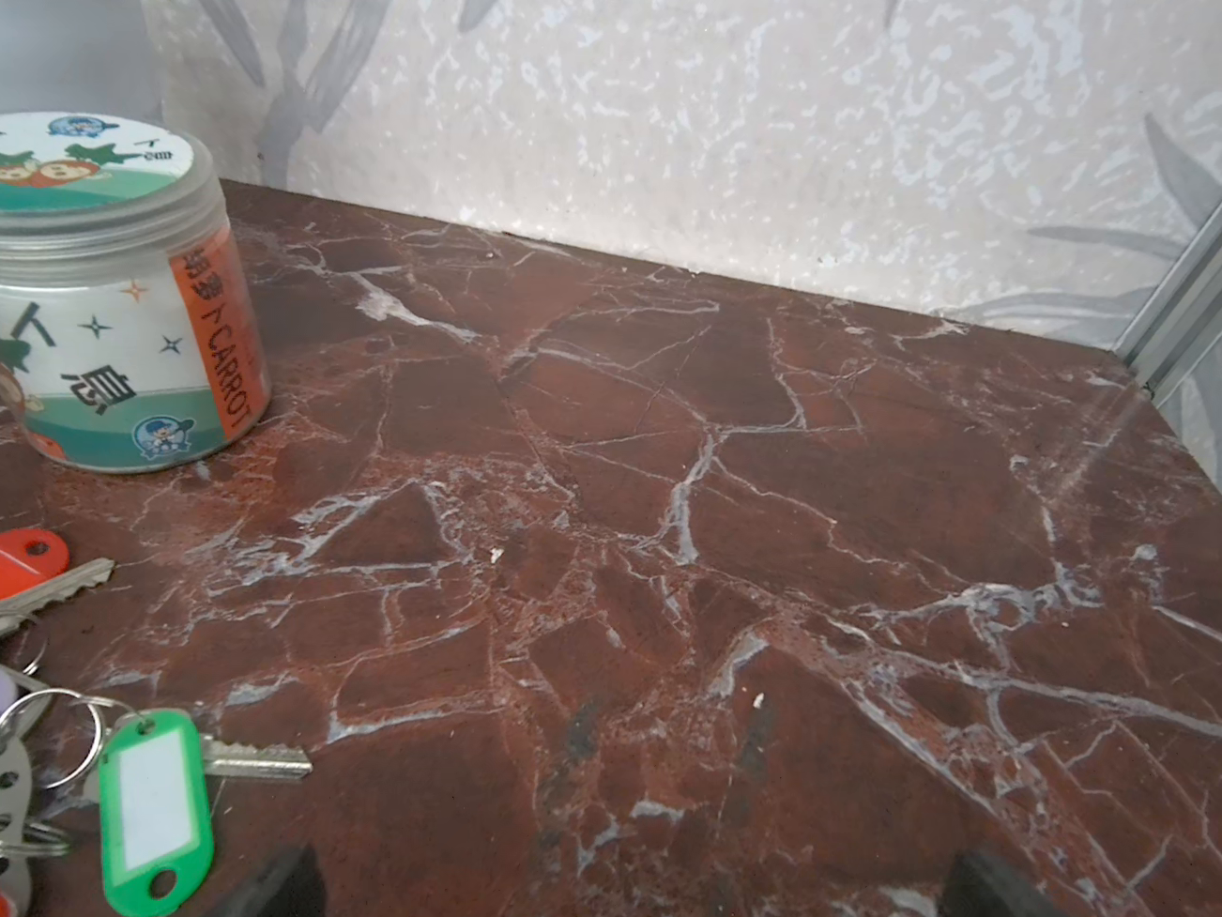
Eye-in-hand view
> Depth of the green tag @ (150,766) from the viewer? I need it in centimeters. Number only.
16.5
> What would the green tag @ (150,766) measure tip to tip? I need it in centimeters. Number only.
4.9
